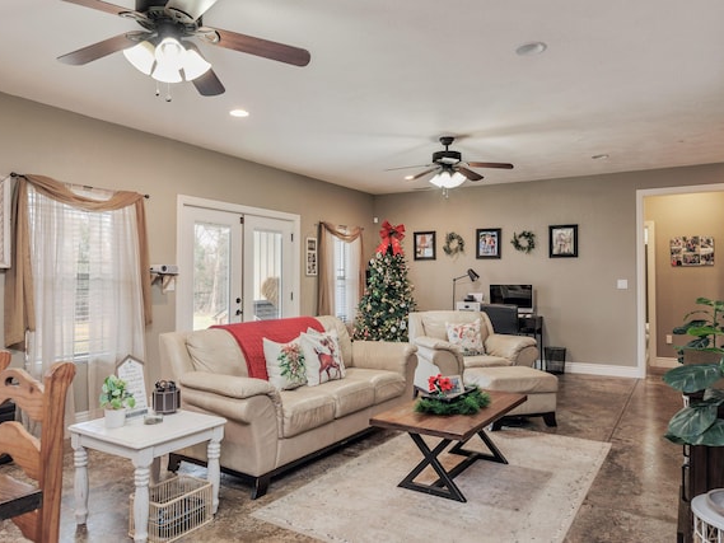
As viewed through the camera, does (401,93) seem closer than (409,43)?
No

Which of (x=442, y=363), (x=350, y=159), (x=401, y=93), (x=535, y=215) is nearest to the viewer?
(x=401, y=93)

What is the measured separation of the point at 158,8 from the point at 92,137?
8.59ft

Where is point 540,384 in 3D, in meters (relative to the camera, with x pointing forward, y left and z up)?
(4.32, -1.48, -0.94)

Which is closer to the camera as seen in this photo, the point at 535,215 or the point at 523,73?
the point at 523,73

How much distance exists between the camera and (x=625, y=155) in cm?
577

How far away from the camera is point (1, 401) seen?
146 centimetres

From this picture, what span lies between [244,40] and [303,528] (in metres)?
2.36

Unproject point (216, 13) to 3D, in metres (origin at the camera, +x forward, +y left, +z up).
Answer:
(2.70, 0.75, 1.33)

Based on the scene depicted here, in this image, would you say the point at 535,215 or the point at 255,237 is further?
the point at 535,215

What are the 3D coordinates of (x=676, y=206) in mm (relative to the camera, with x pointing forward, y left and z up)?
(7171, -4359, 900)

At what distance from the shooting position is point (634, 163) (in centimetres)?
617

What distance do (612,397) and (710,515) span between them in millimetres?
4240

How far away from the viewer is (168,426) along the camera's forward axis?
2.67 metres

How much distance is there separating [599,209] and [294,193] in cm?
401

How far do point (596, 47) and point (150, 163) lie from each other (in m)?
3.89

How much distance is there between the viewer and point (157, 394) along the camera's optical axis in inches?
113

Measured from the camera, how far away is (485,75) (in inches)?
139

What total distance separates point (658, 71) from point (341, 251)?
16.4ft

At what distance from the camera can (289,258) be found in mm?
6651

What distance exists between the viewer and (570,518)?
2699 millimetres

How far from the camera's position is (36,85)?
12.3 ft

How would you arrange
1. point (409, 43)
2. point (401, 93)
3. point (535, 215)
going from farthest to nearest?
1. point (535, 215)
2. point (401, 93)
3. point (409, 43)
